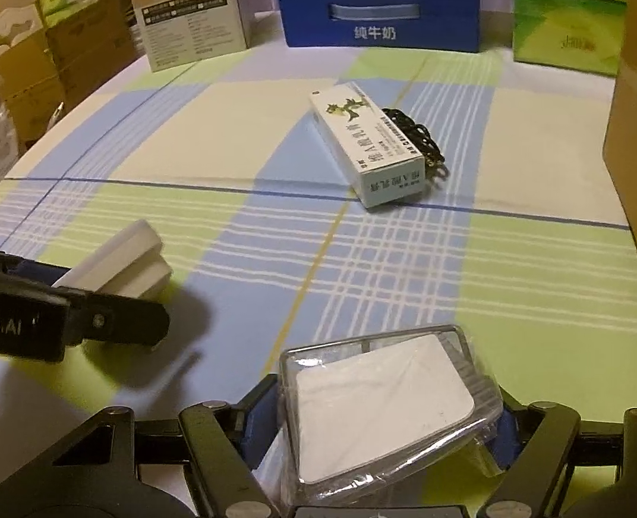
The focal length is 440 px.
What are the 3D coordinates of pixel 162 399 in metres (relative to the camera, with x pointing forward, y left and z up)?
(0.188, 0.073, -0.063)

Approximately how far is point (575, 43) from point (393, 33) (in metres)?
0.191

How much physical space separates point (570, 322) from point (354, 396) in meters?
0.120

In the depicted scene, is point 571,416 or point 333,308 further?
point 333,308

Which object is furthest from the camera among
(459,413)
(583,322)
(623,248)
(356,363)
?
(623,248)

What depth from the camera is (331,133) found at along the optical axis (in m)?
0.281

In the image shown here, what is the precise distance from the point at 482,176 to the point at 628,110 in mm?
103

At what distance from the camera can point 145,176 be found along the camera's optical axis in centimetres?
33.6

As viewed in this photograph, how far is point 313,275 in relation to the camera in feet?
0.753

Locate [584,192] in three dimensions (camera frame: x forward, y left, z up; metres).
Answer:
(0.239, -0.163, 0.043)

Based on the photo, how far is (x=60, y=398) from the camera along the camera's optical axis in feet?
0.641

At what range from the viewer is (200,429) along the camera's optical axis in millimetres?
85

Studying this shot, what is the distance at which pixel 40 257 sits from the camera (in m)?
0.289

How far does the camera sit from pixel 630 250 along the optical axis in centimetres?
20.1

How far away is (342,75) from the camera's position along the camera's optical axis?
406 millimetres

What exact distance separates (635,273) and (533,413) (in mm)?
158

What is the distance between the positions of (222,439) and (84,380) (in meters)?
0.162

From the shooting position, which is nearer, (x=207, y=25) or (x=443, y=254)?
(x=443, y=254)

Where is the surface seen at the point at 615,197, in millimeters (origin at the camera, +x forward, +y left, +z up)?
(231, -183, 41)

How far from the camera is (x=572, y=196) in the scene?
0.238 m

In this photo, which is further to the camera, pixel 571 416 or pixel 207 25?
pixel 207 25

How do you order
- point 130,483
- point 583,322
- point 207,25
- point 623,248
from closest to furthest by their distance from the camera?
point 130,483 < point 583,322 < point 623,248 < point 207,25

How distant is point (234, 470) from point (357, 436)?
0.050m
